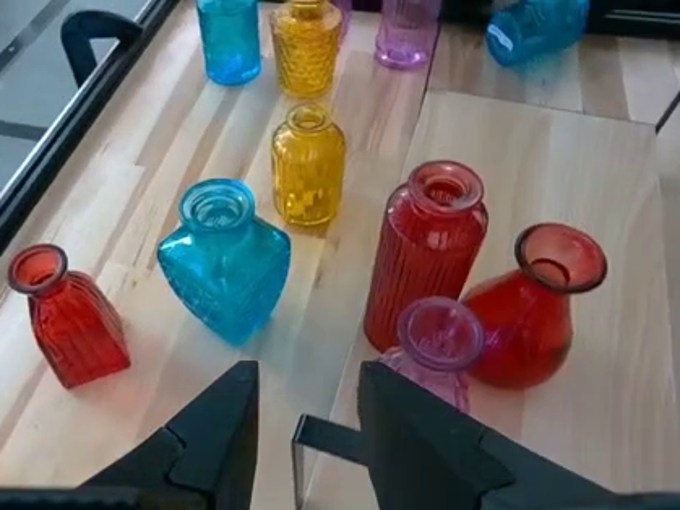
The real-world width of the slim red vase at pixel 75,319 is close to 50 mm.
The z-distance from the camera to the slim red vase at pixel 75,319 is 343 mm.
